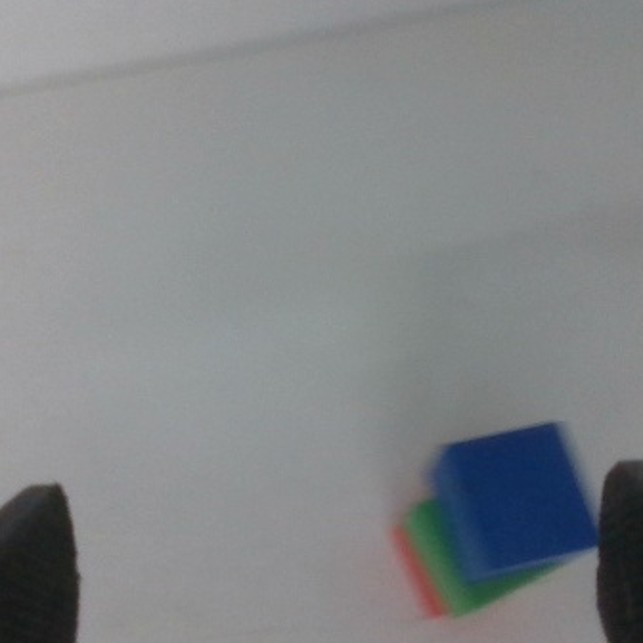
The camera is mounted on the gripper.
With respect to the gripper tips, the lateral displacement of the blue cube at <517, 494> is 0.07 m to the right.
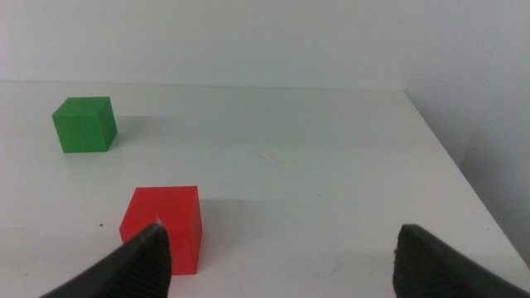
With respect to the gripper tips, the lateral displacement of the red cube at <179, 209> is 0.07 m to the left.
